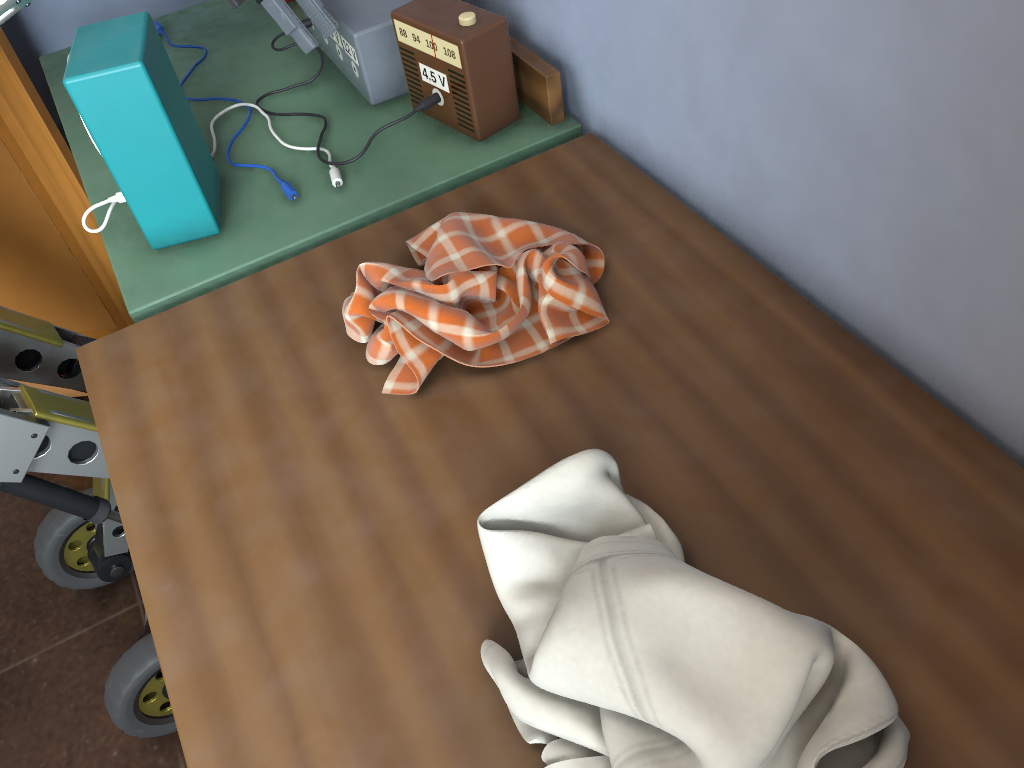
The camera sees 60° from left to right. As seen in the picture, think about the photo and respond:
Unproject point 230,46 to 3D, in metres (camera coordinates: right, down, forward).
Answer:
(-0.431, -0.517, 1.358)

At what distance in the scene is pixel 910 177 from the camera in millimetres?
649

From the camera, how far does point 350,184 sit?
41.26 inches

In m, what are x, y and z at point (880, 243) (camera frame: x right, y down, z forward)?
(0.294, -0.112, 0.708)

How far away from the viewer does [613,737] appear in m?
0.514

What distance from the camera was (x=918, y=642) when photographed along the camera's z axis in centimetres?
58.1

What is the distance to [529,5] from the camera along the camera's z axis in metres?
1.078

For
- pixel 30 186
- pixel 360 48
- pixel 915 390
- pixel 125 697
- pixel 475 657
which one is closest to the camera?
pixel 475 657

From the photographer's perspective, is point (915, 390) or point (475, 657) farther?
point (915, 390)

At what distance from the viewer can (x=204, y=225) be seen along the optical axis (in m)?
0.997

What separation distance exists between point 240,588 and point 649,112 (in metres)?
0.622

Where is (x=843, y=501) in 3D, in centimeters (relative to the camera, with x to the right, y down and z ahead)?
(24.7, 8.8, 66.2)

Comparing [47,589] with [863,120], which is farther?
[47,589]

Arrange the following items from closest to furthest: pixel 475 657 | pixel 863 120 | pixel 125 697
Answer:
pixel 475 657 < pixel 863 120 < pixel 125 697

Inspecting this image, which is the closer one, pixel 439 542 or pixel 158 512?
pixel 439 542

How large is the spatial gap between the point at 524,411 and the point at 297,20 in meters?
0.577

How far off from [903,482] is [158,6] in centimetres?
173.4

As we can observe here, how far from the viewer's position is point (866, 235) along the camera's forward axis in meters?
0.719

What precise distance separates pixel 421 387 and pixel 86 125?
443mm

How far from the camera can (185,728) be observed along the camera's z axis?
1.994 ft

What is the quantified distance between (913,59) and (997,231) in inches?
5.10

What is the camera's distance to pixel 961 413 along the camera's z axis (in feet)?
2.330

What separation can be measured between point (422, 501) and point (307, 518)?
94 millimetres
